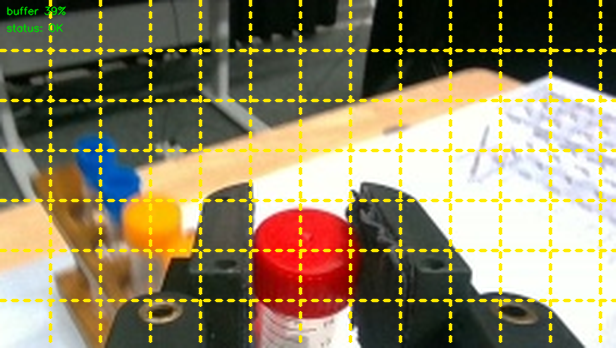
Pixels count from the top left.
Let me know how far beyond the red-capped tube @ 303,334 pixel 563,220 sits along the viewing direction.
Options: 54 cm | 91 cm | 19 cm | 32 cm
32 cm
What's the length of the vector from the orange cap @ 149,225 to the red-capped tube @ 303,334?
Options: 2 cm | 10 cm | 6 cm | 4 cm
10 cm
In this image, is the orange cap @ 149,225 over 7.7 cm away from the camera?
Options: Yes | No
Yes
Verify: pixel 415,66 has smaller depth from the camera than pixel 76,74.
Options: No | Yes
Yes
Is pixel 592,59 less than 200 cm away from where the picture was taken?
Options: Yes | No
Yes
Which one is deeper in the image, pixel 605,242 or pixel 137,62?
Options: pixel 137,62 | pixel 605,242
pixel 137,62
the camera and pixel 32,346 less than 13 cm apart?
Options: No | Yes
No
